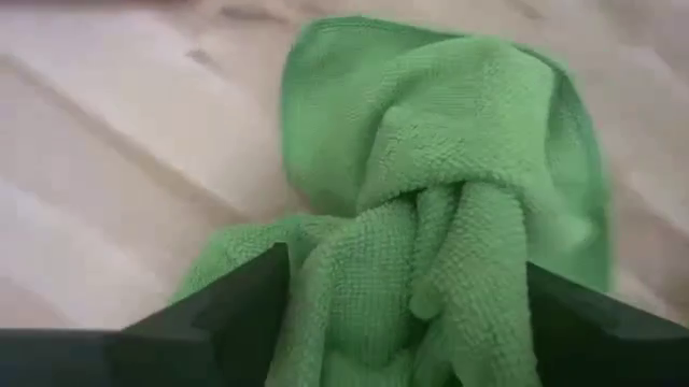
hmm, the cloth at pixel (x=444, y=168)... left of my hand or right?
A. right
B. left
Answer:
A. right
